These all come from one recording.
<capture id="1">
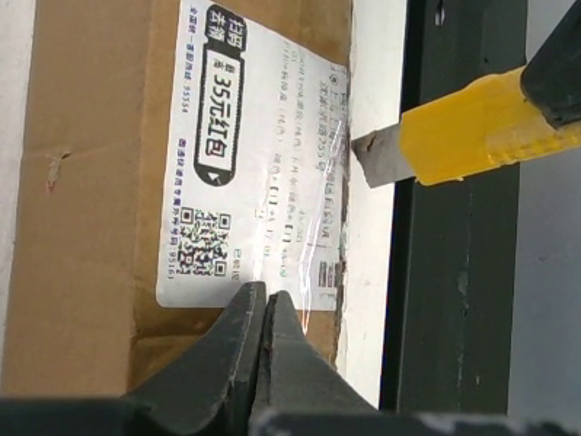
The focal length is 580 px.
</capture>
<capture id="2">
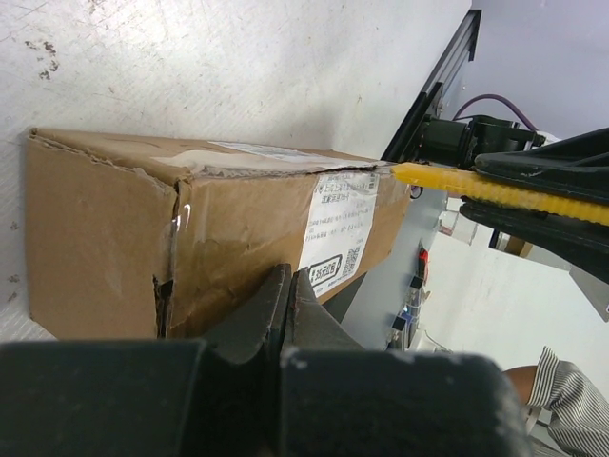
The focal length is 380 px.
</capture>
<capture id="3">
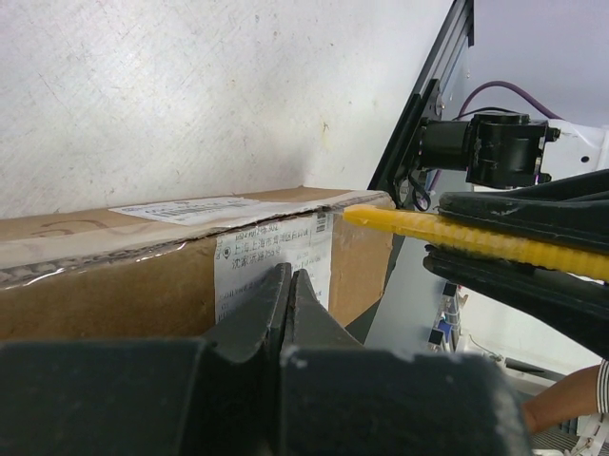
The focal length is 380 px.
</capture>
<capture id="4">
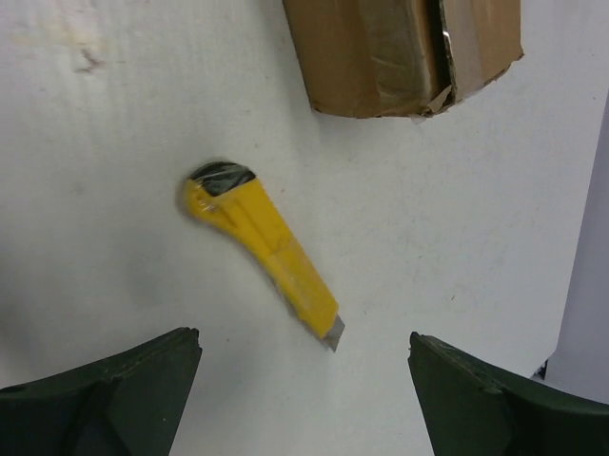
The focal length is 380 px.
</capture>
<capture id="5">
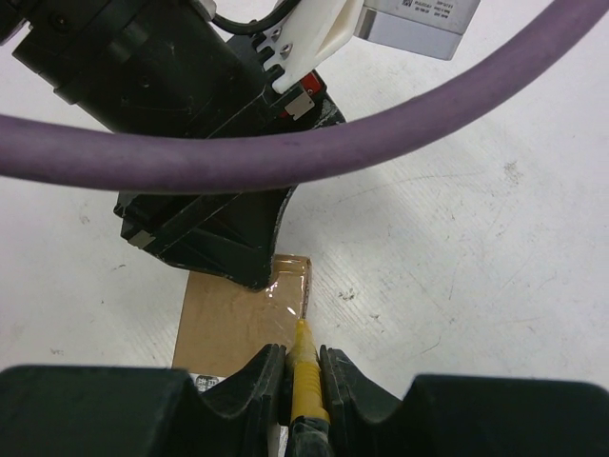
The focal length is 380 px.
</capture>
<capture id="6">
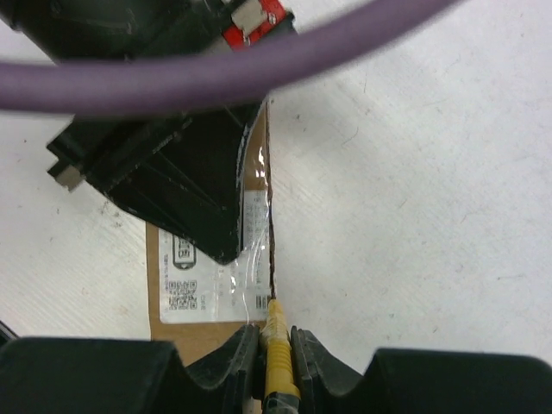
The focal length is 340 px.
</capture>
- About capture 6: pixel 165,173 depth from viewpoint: 14.5 cm
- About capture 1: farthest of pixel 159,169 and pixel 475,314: pixel 475,314
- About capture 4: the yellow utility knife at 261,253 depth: 17.1 cm
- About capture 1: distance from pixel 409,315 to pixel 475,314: 7.6 cm
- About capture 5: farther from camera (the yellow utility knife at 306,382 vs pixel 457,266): pixel 457,266
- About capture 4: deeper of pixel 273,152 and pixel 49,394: pixel 273,152
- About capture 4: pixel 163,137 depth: 14.2 cm
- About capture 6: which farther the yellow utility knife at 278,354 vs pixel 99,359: the yellow utility knife at 278,354
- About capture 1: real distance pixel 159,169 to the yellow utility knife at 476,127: 7.8 cm
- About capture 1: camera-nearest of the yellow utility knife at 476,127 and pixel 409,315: the yellow utility knife at 476,127
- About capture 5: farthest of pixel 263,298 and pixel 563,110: pixel 563,110
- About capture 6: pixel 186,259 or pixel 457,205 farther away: pixel 457,205
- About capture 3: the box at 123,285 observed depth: 9.3 cm
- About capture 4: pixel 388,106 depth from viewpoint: 14.2 cm
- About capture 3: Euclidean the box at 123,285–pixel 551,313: 12.2 cm
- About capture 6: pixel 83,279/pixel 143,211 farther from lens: pixel 83,279
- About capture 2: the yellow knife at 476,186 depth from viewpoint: 17.7 cm
